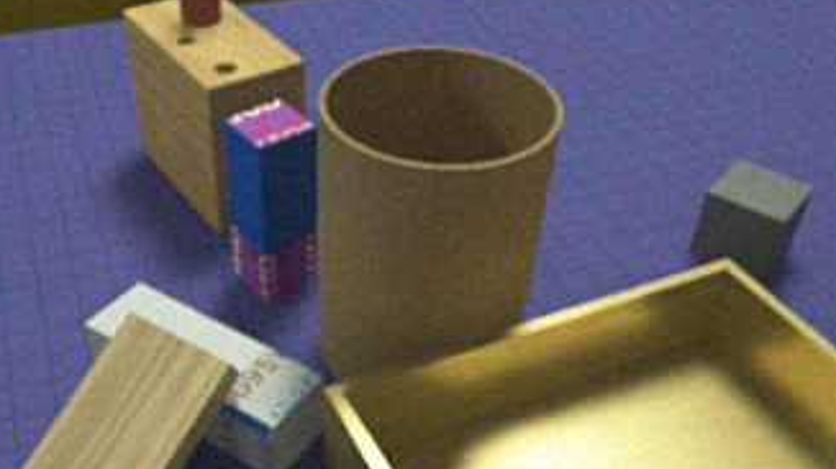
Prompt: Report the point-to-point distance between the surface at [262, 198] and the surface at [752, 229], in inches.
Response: 8.7

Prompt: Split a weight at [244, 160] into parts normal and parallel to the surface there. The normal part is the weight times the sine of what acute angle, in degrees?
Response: 0

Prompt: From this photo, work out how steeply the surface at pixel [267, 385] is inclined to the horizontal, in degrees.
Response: 0

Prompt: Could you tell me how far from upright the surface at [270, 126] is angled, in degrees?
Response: 89

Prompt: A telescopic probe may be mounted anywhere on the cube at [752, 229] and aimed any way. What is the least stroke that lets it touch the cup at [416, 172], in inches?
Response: 4.1

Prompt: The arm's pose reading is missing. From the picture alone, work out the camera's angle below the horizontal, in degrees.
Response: 37

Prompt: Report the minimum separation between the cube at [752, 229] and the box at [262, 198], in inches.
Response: 7.0

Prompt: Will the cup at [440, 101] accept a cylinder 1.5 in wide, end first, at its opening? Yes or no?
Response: Yes

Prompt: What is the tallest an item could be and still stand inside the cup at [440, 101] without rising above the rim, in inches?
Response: 4.5

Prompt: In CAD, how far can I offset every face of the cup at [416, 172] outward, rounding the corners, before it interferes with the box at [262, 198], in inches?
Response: 0.7

